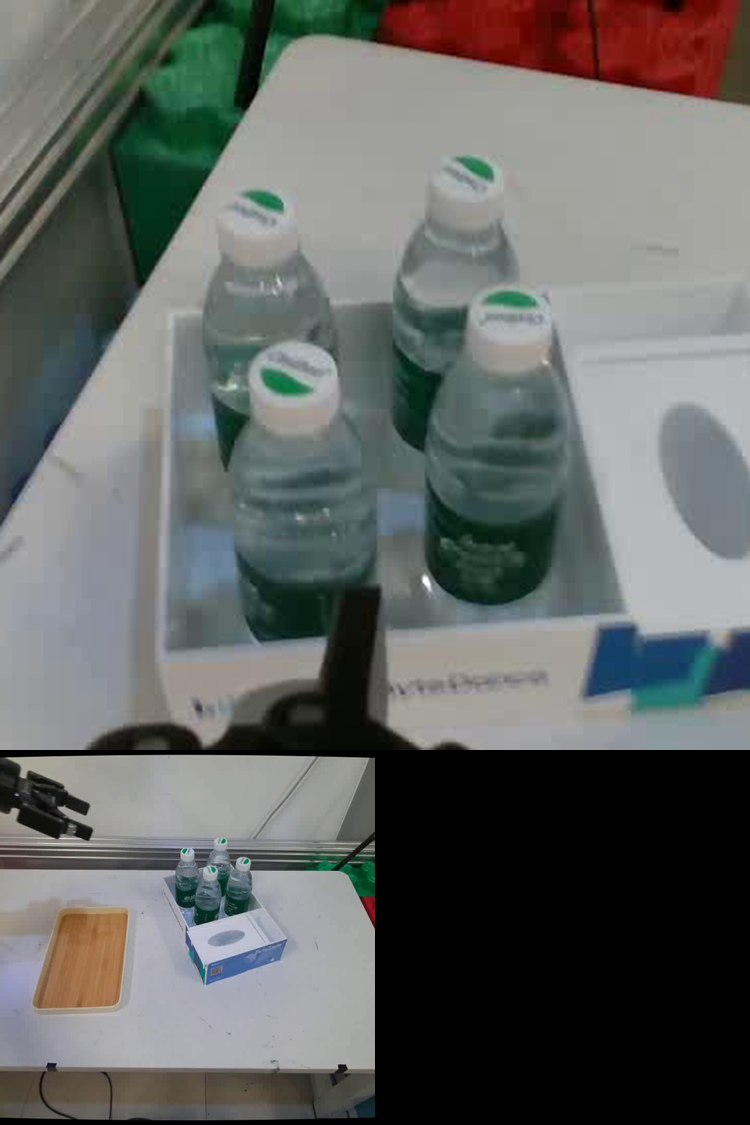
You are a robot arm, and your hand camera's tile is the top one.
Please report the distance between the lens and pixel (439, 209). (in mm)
I'd say 497 millimetres.
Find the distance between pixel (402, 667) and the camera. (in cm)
The camera is 49.0 centimetres from pixel (402, 667).
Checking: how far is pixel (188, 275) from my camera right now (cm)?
Estimated at 74.2 centimetres.
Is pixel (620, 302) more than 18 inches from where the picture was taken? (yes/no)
Yes.
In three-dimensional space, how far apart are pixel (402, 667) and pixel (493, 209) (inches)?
About 7.6 inches, straight-line.
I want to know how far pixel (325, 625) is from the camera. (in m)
It's 0.505 metres away.
